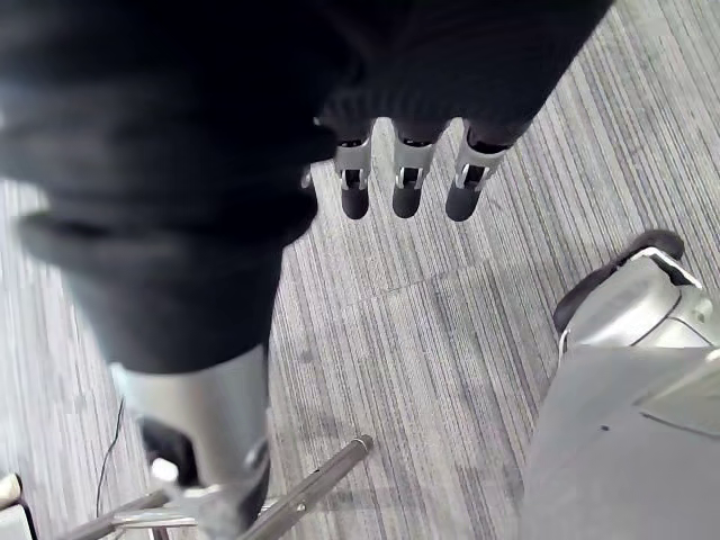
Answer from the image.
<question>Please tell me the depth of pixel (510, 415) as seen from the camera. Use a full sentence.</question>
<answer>Pixel (510, 415) is at a depth of 0.53 m.</answer>
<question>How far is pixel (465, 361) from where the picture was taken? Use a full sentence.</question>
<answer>In this image, the depth of pixel (465, 361) is roughly 0.56 m.</answer>
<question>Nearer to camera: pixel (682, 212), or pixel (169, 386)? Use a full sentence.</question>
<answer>Comparing pixel (682, 212) with pixel (169, 386), the nearer to the camera is pixel (169, 386).</answer>
